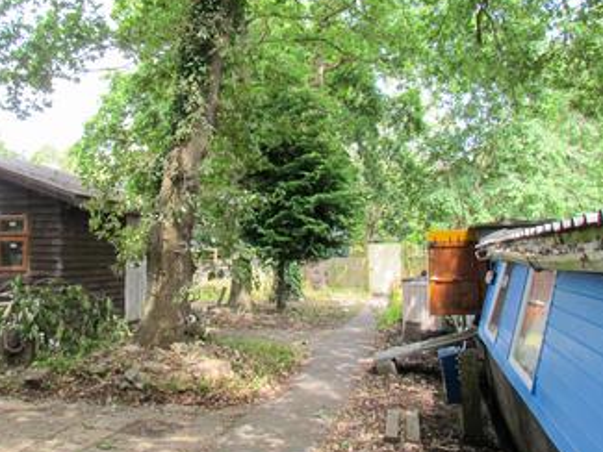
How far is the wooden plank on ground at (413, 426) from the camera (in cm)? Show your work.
Endpoints: (411, 409), (412, 443)
Real size ~ 32.9 cm
Size in pixels = sqrt((412 - 411)**2 + (443 - 409)**2) = 34 px
Focal length ~ 640 px
Depth = focal length * real size / size in pixels = 640 * 32.9 / 34 = 619.3 cm
